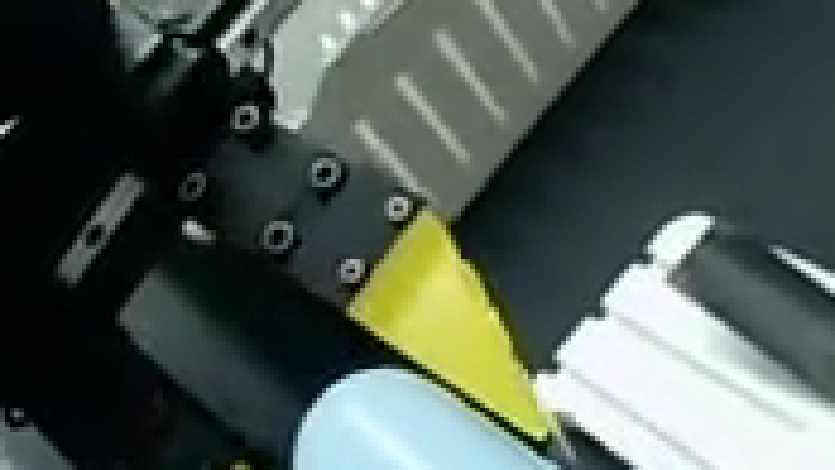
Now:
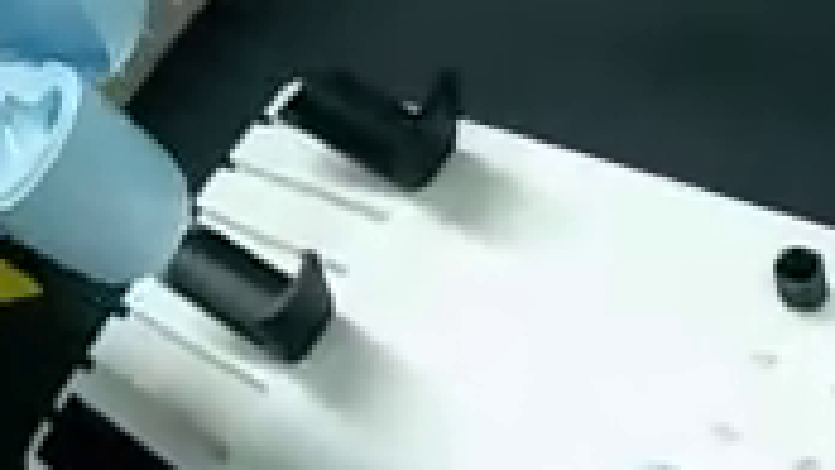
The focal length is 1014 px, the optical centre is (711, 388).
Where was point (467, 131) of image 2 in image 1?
out of view
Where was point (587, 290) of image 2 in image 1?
out of view
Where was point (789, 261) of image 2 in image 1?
out of view
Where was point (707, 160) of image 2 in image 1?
out of view
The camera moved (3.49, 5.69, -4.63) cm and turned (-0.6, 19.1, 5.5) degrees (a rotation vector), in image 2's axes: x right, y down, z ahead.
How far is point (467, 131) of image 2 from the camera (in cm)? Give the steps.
Match in image 1: out of view, so can't triangulate
Depth ≈ 28.5 cm
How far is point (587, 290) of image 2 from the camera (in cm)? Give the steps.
Match in image 1: out of view, so can't triangulate
Depth ≈ 25.1 cm
